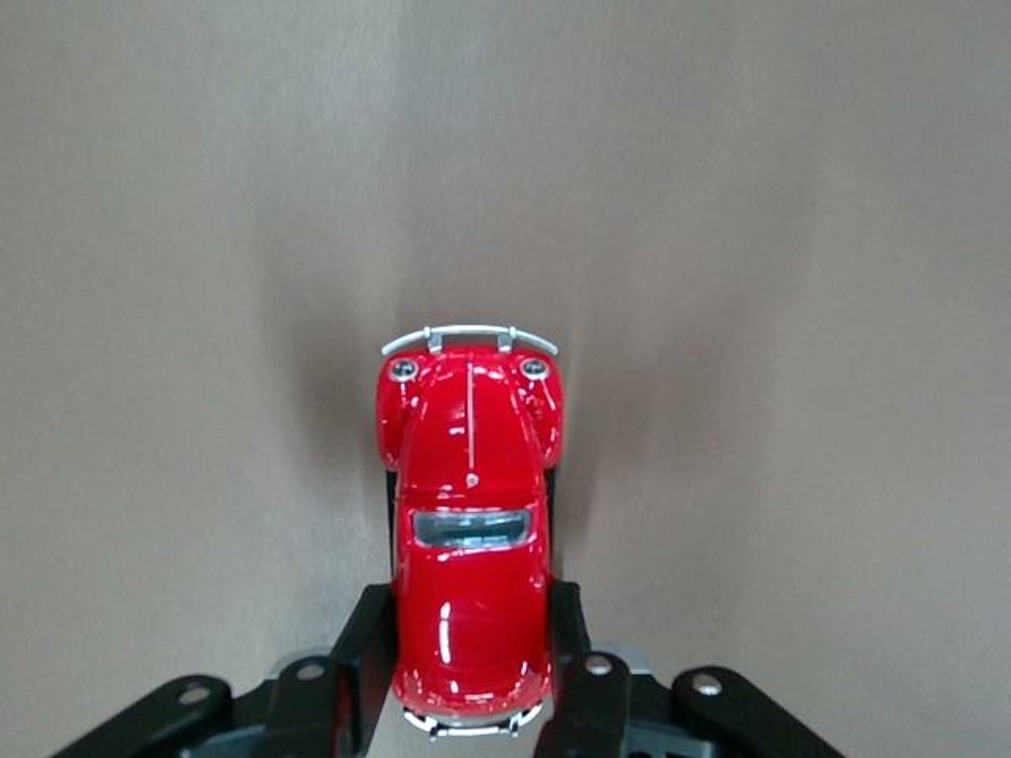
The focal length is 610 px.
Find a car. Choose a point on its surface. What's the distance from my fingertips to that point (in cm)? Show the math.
Where the fingertips would meet: pixel (472, 617), depth ~ 16.4 cm
Car: pixel (468, 403), depth ~ 13.4 cm
Forward = object depth - fingertip depth = 13.4 - 16.4 = -3.0 cm
Right of the fingertips ~ 0.1 cm
Down from the fingertips ~ -5.8 cm
Distance = sqrt(forward**2 + right**2 + down**2) = sqrt((-3.0)**2 + 0.1**2 + (-5.8)**2) = 6.5 cm
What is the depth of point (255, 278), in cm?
15.5
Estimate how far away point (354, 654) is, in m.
0.125
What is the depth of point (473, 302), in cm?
16.1
